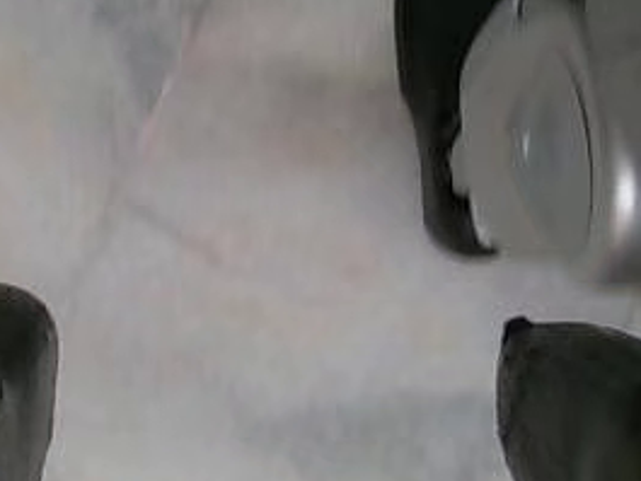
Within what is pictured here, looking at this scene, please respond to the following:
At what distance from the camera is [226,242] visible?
621 millimetres

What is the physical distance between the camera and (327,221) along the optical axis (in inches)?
24.38

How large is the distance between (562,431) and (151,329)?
55.8cm

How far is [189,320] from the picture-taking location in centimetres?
63.2

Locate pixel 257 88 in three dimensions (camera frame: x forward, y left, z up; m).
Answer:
(0.601, 0.040, 0.093)

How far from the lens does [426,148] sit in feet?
1.943

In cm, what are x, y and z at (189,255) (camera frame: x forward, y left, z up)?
(62.3, 8.4, -0.9)

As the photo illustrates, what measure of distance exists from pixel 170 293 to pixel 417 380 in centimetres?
16.7

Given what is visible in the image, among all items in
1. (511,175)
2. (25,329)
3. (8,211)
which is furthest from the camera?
(8,211)

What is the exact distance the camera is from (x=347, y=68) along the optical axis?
23.59 inches

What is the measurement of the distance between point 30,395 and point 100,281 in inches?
21.82

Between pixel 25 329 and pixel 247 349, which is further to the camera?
pixel 247 349

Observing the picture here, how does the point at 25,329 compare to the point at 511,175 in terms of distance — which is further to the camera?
the point at 511,175

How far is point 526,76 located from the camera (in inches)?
11.79

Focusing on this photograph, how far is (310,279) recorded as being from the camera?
627 millimetres

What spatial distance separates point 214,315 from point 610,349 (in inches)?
21.63

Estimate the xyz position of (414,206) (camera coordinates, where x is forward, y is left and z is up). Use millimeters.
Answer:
(618, -55, 21)

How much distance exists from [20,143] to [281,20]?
0.590ft

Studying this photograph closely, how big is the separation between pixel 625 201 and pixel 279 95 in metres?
0.384

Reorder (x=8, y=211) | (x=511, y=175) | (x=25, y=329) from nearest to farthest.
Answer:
(x=25, y=329) → (x=511, y=175) → (x=8, y=211)

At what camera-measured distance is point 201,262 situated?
62.4cm

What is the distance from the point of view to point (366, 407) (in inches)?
25.41
